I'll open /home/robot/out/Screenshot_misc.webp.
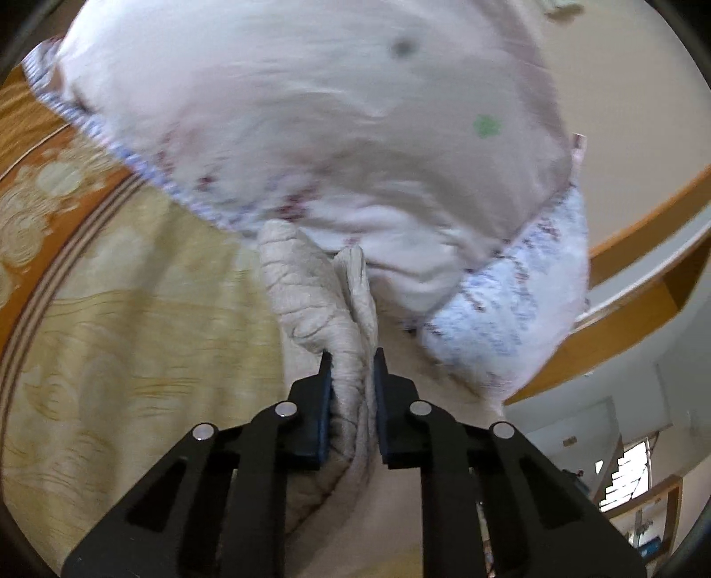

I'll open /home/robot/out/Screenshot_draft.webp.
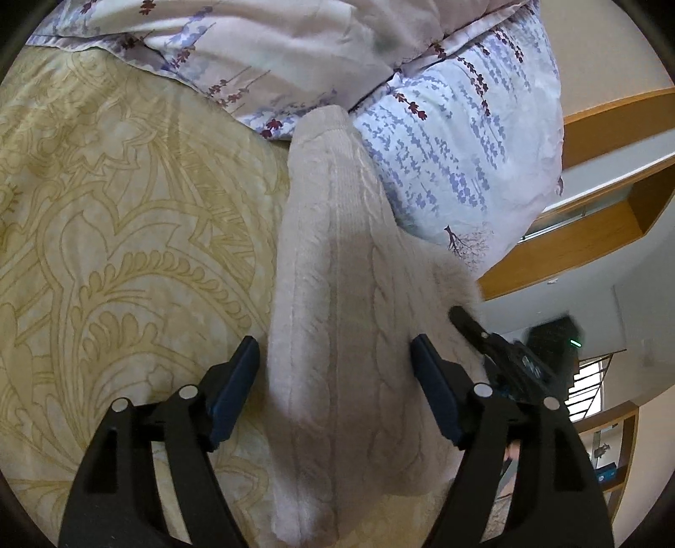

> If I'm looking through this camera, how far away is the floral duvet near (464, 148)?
around 0.209 metres
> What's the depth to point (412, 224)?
around 0.262 metres
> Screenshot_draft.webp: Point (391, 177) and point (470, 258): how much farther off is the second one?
around 0.122 metres
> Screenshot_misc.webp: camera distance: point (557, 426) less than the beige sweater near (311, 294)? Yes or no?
no
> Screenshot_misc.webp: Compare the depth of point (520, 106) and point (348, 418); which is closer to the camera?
point (348, 418)
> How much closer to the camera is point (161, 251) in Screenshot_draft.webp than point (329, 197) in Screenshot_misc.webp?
0.096 metres
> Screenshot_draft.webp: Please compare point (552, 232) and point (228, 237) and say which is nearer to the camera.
point (228, 237)
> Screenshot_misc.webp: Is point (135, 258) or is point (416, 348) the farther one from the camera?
point (416, 348)
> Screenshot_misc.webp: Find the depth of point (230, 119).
around 0.124 metres
